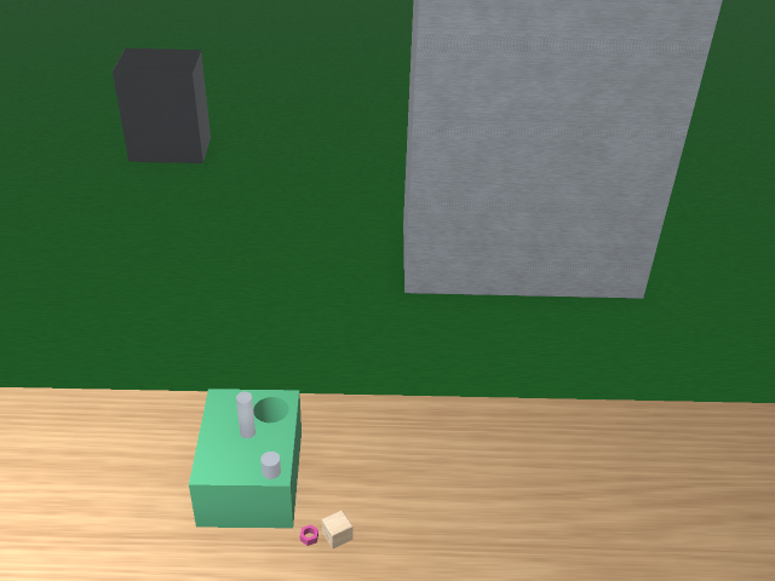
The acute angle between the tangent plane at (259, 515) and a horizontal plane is 90°.
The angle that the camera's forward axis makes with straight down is 51°.
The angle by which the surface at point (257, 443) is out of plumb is 89°.
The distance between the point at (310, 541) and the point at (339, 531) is 1.5 inches.
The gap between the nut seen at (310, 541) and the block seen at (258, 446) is 0.5 inches.
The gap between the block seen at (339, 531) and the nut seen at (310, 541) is 0.2 inches.
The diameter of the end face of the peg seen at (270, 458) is 0.8 inches.
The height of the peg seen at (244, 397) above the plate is 2.3 inches.
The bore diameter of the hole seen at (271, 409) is 1.7 inches.
